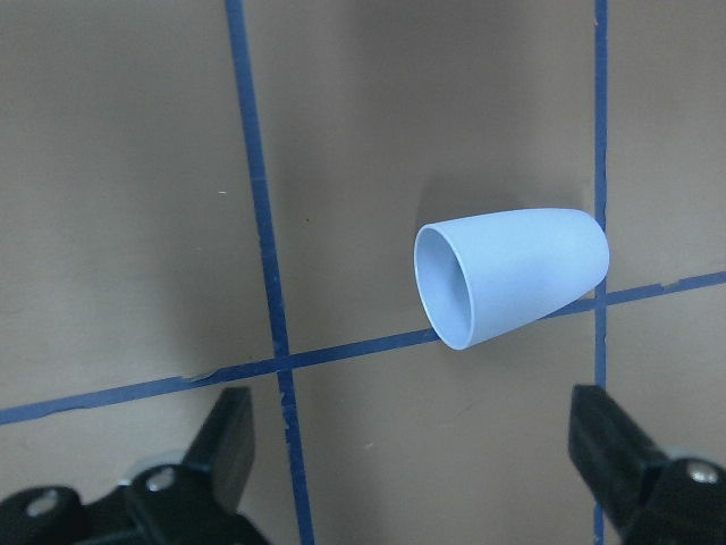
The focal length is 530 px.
The gripper is lined up with the cup located at (497, 271) once it moves 5 centimetres to the right and 1 centimetre up.
The depth of the cup located at (497, 271) is 29 centimetres.
